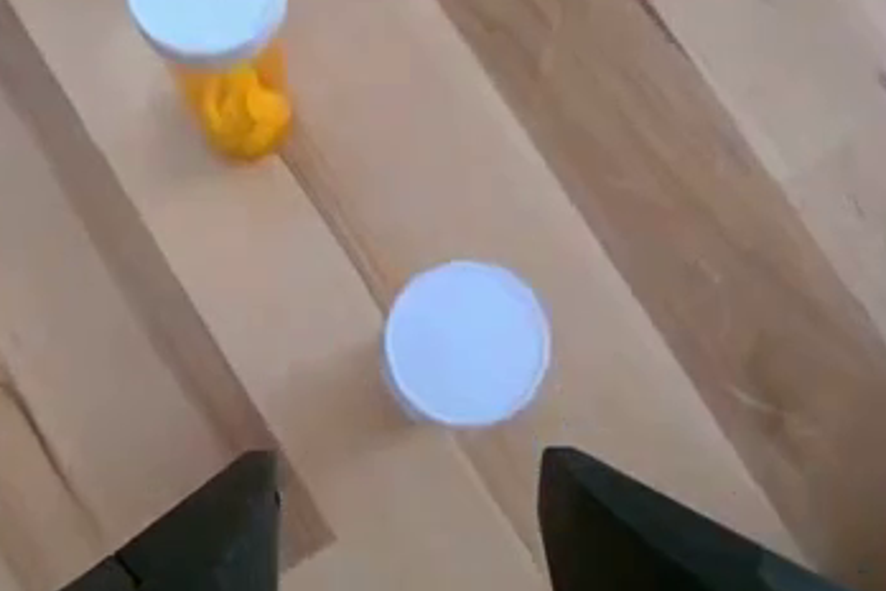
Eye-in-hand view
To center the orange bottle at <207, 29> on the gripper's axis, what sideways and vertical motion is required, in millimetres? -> The in-plane displacement from the gripper axis to the orange bottle at <207, 29> amounts to 33mm left and 56mm up.
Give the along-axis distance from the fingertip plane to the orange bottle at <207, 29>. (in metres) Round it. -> Ignoring sideways offset, the orange bottle at <207, 29> is ahead of the fingertips along the gripper's pointing direction by 0.05m.
